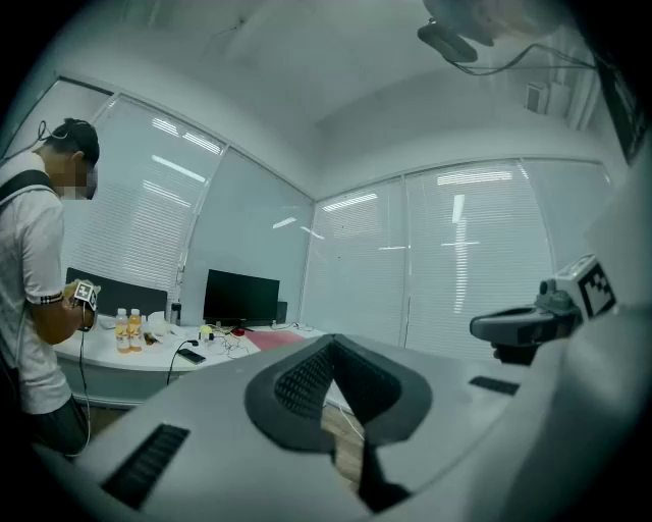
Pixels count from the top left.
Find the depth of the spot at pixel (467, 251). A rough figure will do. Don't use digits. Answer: ninety-four centimetres
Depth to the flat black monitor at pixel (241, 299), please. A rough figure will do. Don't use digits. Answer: one hundred twelve centimetres
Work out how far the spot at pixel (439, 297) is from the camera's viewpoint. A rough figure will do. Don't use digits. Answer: one hundred one centimetres
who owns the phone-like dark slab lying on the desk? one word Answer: Unknown
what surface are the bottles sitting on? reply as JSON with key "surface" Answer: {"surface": "white desk"}
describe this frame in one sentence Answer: A fisheye wrist-camera view of an office-like room with a dark gripper in the foreground, a person in a white shirt standing at the left, and a white desk with a monitor and bottles in front of glass panels with blinds.
